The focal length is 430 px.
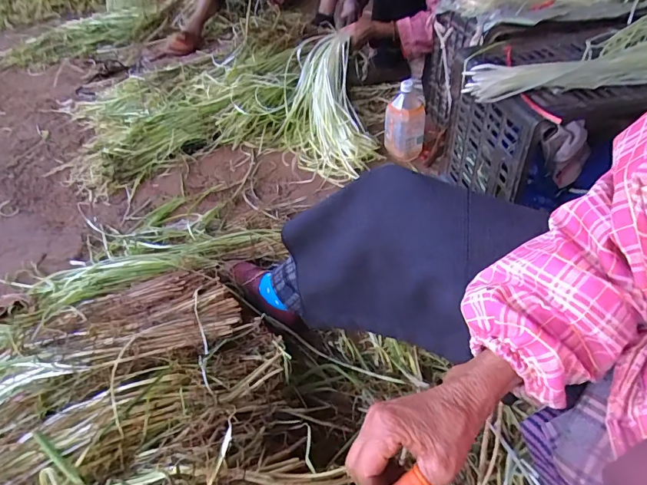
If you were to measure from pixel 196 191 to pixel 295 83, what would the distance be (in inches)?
17.39

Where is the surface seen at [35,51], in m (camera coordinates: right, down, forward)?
(-0.991, -0.660, 1.494)

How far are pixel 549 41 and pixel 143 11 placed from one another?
151.8 centimetres

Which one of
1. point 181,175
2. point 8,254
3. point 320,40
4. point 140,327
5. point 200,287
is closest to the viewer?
point 140,327

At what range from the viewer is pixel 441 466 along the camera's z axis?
284 mm

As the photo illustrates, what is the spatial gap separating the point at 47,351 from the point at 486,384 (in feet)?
2.055

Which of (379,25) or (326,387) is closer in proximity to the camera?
(326,387)

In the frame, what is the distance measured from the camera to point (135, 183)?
3.541 feet

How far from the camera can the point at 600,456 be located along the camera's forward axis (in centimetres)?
30.6

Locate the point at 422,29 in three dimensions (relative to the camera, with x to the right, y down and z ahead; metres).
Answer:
(0.270, -0.583, 1.187)

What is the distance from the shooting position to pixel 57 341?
2.180 ft

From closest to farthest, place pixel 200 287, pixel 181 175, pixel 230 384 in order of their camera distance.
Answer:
pixel 230 384 → pixel 200 287 → pixel 181 175

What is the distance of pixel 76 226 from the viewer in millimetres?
993

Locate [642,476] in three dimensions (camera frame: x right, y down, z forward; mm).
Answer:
(192, 141, 261)

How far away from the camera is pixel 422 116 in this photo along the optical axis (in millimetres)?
1043

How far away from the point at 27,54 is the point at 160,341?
4.552ft

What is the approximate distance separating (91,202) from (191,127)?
316 mm

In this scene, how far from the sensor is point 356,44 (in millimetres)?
1224

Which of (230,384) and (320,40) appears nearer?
(230,384)

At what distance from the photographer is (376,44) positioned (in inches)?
49.38

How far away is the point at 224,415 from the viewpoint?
562 millimetres

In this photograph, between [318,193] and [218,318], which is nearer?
[218,318]

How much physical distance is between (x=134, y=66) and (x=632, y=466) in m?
1.679
